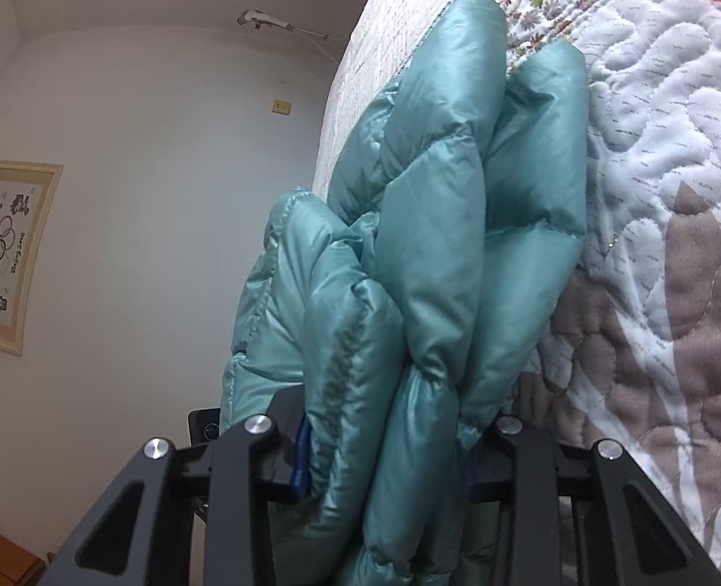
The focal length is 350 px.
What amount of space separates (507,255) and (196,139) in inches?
66.15

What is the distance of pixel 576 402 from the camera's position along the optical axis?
96 mm

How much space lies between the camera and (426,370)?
0.255ft

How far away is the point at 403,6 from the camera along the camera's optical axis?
0.380 meters

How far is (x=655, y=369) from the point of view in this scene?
0.068 metres

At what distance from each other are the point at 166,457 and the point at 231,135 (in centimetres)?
166.9

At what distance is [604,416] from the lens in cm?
8.2

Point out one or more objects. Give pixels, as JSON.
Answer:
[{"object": "quilt", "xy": [693, 190]}]

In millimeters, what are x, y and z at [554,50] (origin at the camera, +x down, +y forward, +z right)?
(-83, 83, 65)

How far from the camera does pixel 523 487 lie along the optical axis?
0.060 meters

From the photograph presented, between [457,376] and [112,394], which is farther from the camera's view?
[112,394]

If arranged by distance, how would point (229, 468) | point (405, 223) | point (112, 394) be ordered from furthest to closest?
point (112, 394) > point (405, 223) > point (229, 468)

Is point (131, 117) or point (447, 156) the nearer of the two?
point (447, 156)

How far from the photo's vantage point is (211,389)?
126.9 cm

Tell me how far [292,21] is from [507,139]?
1992 mm

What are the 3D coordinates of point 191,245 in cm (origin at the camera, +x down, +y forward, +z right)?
(-19.3, 132.2, -71.0)

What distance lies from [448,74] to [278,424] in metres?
0.112

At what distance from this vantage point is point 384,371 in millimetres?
82
